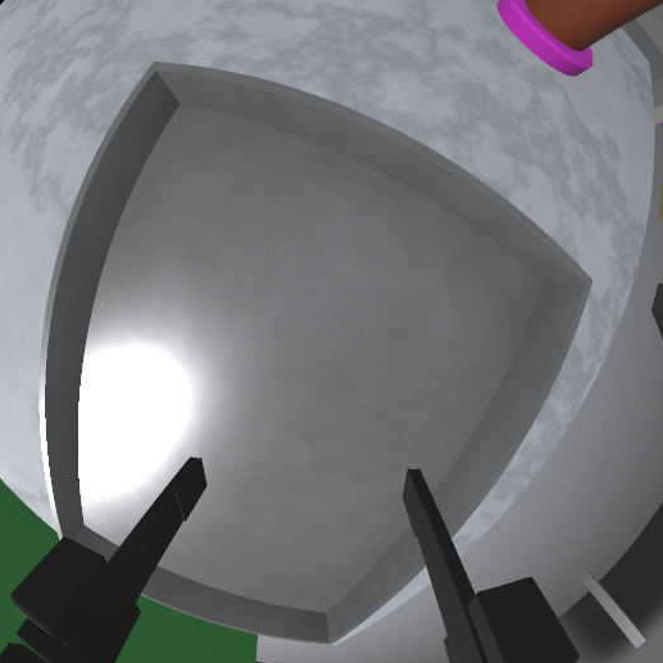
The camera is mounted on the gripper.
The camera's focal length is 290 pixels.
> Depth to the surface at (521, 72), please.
Around 0.113 m.
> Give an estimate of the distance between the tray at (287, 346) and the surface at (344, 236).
Around 0.054 m.
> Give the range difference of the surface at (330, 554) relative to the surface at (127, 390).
Around 0.028 m.
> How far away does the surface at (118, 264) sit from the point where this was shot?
Around 0.116 m.
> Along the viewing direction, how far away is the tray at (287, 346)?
Around 0.130 m.
